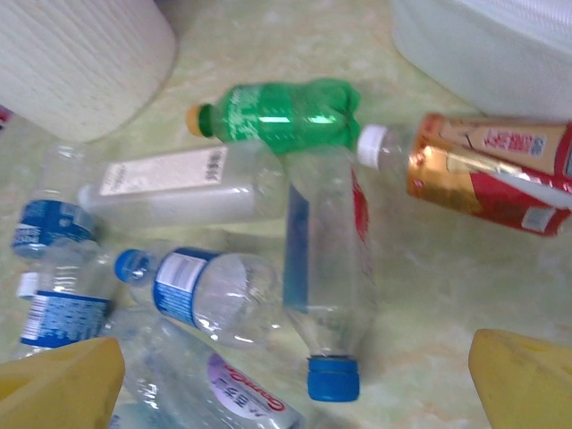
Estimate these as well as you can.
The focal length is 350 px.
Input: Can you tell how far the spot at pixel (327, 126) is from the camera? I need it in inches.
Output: 10.2 in
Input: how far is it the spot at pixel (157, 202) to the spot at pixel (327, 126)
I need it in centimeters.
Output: 15.0 cm
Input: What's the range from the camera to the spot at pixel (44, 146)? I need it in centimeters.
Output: 49.0 cm
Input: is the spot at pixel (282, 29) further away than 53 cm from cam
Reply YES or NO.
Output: NO
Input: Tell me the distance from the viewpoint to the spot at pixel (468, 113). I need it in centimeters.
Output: 27.2 cm
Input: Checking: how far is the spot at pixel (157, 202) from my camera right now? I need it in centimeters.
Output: 28.6 cm
